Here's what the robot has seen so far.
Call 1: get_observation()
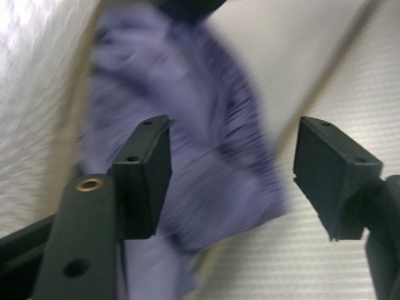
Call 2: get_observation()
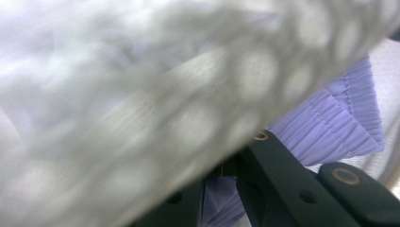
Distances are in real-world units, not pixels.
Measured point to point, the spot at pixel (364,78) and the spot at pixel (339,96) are 22 millimetres apart.
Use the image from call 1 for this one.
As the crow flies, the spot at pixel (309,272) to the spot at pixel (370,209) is 77 millimetres.
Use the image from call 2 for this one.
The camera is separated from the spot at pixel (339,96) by 135 millimetres.
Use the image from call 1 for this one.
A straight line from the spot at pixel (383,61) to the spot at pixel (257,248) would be 164 millimetres long.
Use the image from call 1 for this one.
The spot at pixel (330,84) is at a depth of 185 millimetres.
